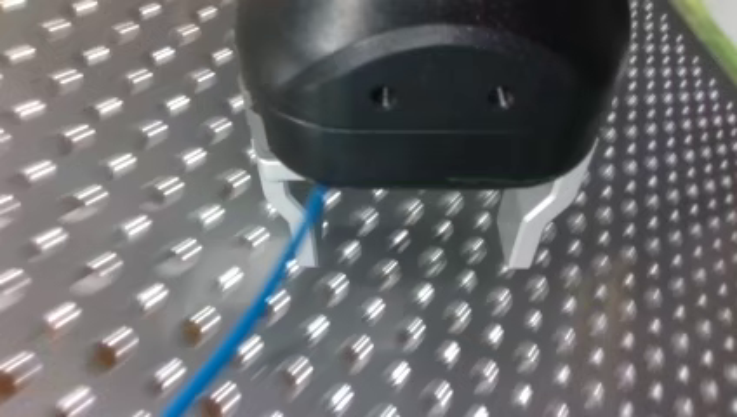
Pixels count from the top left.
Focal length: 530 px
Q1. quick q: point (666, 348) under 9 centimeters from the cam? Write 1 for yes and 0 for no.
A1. 0

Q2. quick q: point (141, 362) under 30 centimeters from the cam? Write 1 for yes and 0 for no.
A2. 1

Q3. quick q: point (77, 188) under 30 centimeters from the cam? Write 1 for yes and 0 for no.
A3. 1

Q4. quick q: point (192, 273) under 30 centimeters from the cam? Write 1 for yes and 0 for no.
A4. 1

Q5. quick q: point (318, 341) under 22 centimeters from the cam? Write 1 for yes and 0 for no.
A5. 1

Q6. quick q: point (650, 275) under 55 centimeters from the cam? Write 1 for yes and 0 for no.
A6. 1

